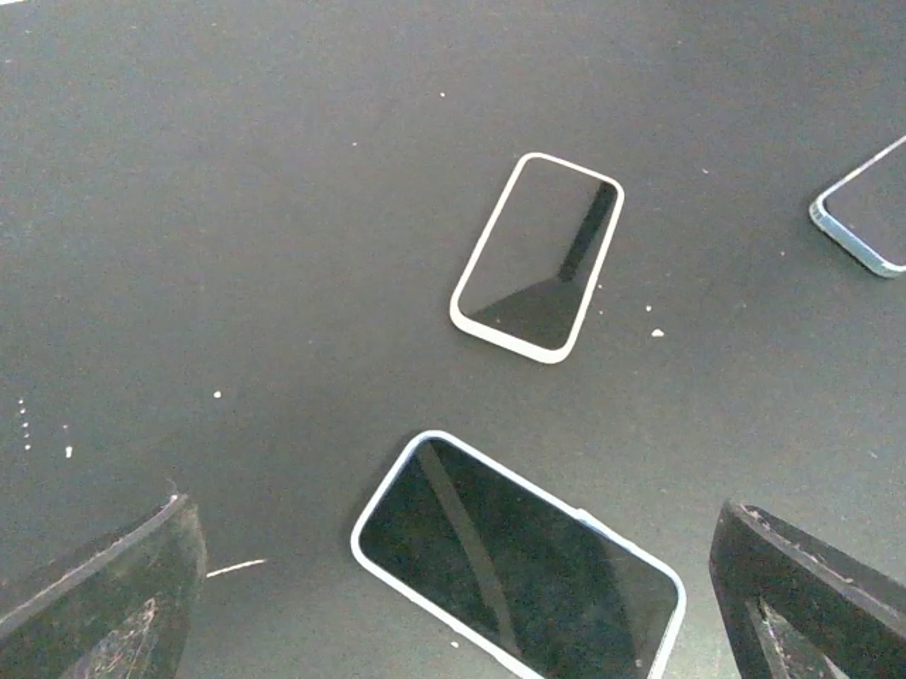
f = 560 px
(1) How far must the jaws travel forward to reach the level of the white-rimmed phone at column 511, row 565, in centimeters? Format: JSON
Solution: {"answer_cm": 12}
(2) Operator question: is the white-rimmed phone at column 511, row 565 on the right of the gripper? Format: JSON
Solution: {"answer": true}
